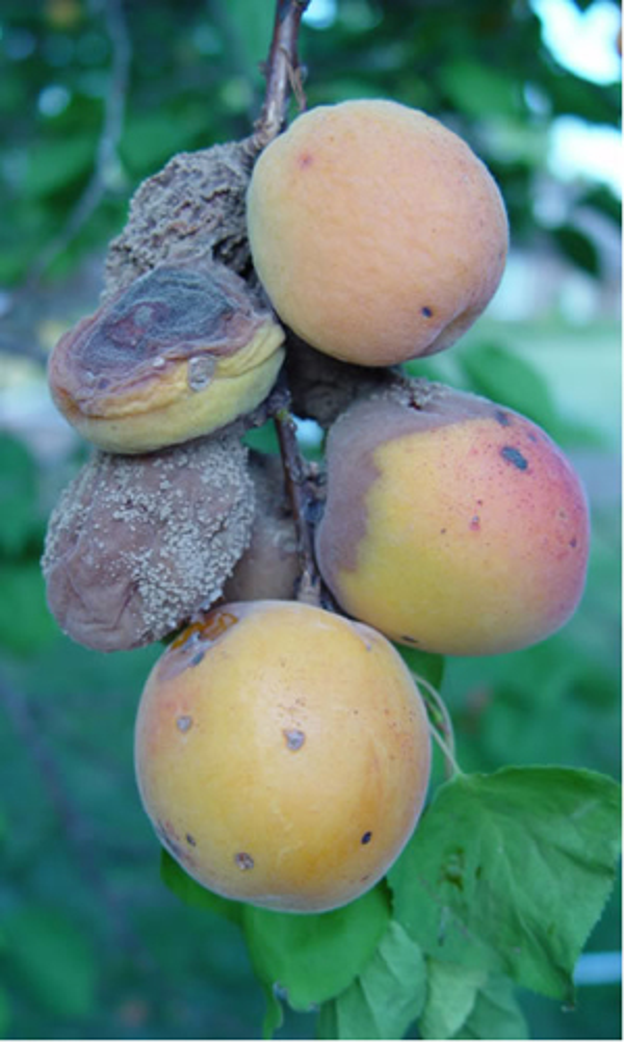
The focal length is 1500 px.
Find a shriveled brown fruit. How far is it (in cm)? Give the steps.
Location: (167, 358)
Opposite edges: (59, 406), (269, 315)
Apparent span = √((269 − 59)² + (406 − 315)²) = 229 px
True span ≈ 3.6 cm
Distance = focal length × true span ÷ apparent span = 1500 × 3.6 ÷ 229 = 23.6 cm
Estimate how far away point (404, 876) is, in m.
0.265
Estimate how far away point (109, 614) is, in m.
0.241
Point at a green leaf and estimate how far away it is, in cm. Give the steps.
Location: (315, 947)
Opposite edges: (254, 966), (385, 924)
Apparent span = √((385 − 254)² + (966 − 924)²) = 138 px
True span ≈ 2.4 cm
Distance = focal length × true span ÷ apparent span = 1500 × 2.4 ÷ 138 = 26.1 cm
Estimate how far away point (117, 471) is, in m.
0.243
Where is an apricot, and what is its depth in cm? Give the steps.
Location: (281, 756)
Opposite edges: (236, 606), (331, 905)
Apparent span = √((331 − 236)² + (905 − 606)²) = 314 px
True span ≈ 5.0 cm
Distance = focal length × true span ÷ apparent span = 1500 × 5.0 ÷ 314 = 23.9 cm
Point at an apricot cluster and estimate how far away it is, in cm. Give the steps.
Location: (375, 525)
Opposite edges: (281, 905), (325, 107)
Apparent span = √((325 − 281)² + (905 − 107)²) = 799 px
True span ≈ 12.9 cm
Distance = focal length × true span ÷ apparent span = 1500 × 12.9 ÷ 799 = 24.2 cm
